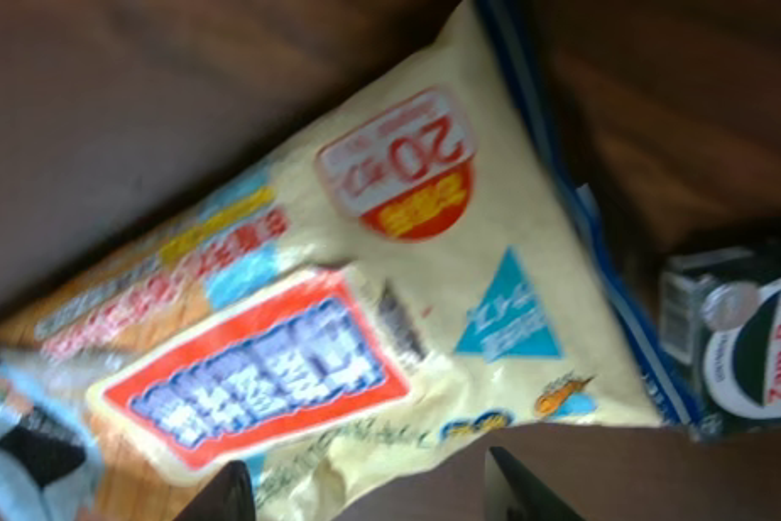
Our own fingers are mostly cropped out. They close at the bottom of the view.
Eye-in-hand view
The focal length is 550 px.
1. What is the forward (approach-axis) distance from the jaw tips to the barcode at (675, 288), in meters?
Still 0.098 m.
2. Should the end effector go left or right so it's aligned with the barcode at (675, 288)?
Pretty sure it's right.
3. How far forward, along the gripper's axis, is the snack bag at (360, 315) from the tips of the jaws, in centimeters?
About 6.3 cm, forward only.
